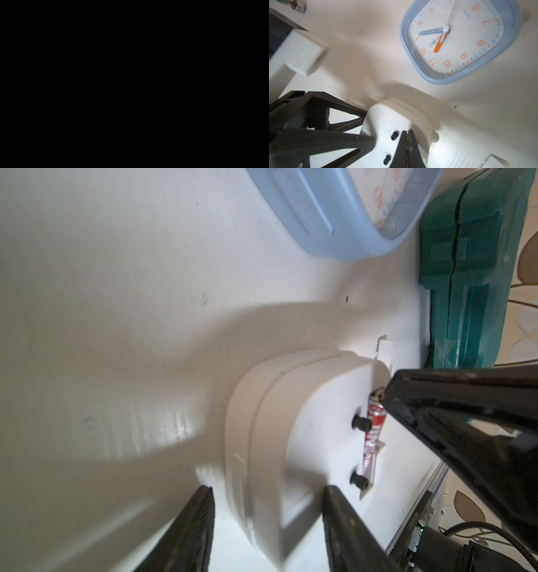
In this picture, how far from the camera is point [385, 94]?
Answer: About 15 cm from the camera.
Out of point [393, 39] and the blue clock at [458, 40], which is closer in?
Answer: Pretty sure it's the blue clock at [458, 40].
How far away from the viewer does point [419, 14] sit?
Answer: It's about 11 cm away.
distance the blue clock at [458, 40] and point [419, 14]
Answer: That's roughly 5 cm.
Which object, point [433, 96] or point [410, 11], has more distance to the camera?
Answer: Point [433, 96], it's more distant.
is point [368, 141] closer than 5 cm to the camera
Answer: No.
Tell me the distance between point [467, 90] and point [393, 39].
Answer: It comes to 12 cm.
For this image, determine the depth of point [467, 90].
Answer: Point [467, 90] sits about 12 cm away.
